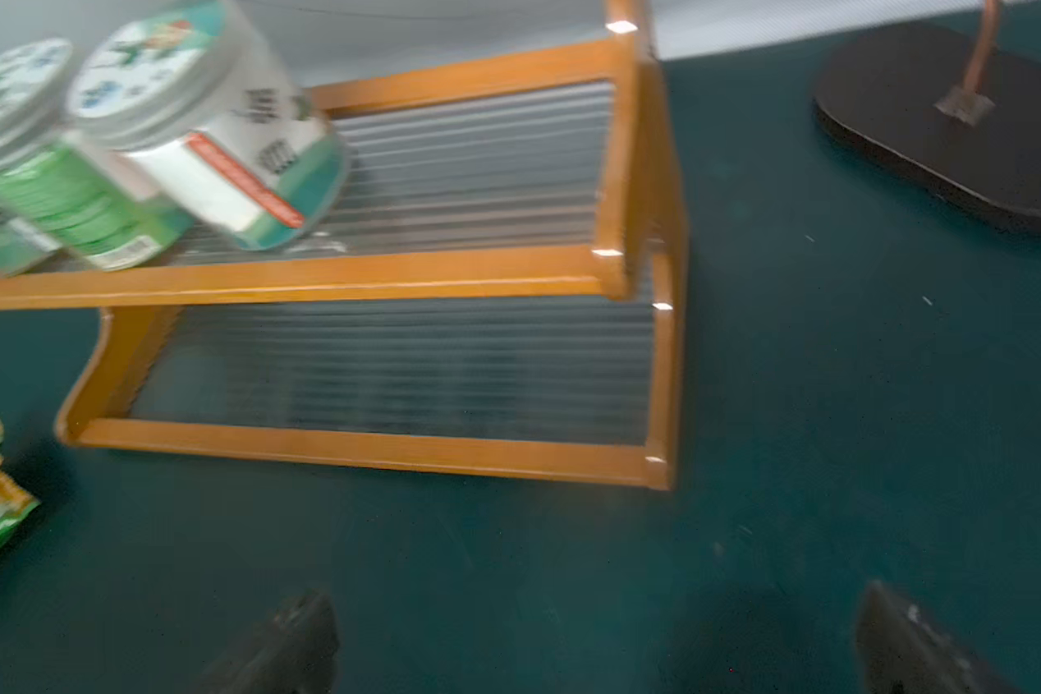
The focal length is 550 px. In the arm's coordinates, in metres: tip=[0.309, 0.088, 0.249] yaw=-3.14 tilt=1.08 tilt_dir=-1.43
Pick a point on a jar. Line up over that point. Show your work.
Jar: pixel (181, 94)
Going straight down, the gripper lands at: (702, 688)
Gap right in the picture ≈ -0.175 m
Gap up in the picture ≈ 0.184 m
Picture right, in the arm's axes = (cos(yaw), sin(yaw)) = (cos(-3.14), sin(-3.14)) = (-1.000, -0.002)
Picture up, in the arm's axes = (-sin(yaw), cos(yaw)) = (0.002, -1.000)
Move = gap right × picture right + gap up × picture up = -0.175 × (-1.000, -0.002) + 0.184 × (0.002, -1.000) = (0.175, -0.184) m
Target = tip + move = (0.309, 0.088) + (0.175, -0.184) = (0.484, -0.096) m
Distance to move = √(0.175² + (-0.184)²) = 0.254 m
Already lined up (within 0.02 m)? 0.254 ≥ 0.02, so no
